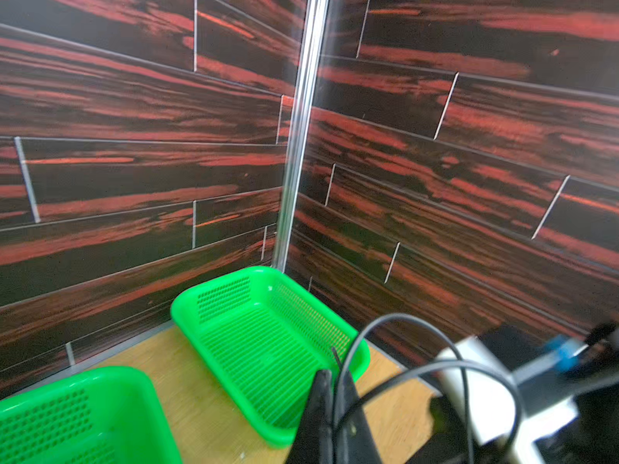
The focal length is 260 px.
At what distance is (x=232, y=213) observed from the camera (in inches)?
25.58

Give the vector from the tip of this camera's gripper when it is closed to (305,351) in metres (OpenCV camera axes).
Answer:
(-0.014, 0.205, 0.501)

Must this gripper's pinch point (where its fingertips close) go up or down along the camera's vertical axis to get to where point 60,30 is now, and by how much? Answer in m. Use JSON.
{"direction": "up", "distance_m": 0.276}

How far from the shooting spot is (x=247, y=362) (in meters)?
0.549

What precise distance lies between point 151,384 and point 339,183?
0.519 metres

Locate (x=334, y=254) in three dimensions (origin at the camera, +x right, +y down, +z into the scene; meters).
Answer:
(0.072, 0.060, 0.719)

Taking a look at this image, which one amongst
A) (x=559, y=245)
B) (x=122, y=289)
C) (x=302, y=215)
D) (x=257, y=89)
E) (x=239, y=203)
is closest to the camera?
(x=559, y=245)

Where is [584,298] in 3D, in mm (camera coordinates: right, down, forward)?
(470, 106, 408)

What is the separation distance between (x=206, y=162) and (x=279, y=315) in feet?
1.239

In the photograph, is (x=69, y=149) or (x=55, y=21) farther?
(x=69, y=149)

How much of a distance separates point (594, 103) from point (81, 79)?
2.357 ft

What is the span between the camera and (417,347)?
0.621 meters

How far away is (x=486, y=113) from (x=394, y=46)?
221mm

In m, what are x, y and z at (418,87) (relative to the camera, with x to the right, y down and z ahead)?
(0.215, -0.267, 0.500)

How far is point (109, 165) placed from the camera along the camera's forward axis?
1.392 ft

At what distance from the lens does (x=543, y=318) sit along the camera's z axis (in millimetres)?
450

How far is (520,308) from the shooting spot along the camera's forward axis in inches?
18.49

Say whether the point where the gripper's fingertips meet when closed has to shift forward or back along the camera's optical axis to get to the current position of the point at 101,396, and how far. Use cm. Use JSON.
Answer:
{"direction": "forward", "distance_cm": 29.0}

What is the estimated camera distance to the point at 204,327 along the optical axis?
23.54 inches

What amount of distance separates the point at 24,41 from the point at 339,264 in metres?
0.633

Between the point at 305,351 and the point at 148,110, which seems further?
the point at 305,351

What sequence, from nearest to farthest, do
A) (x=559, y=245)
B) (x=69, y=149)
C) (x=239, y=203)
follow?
(x=69, y=149) → (x=559, y=245) → (x=239, y=203)

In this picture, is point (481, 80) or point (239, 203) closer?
point (481, 80)

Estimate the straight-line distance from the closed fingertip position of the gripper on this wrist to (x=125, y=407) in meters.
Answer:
0.443

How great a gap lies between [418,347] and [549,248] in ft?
1.126

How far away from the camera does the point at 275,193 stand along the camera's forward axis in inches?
29.21

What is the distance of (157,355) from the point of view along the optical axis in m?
0.538
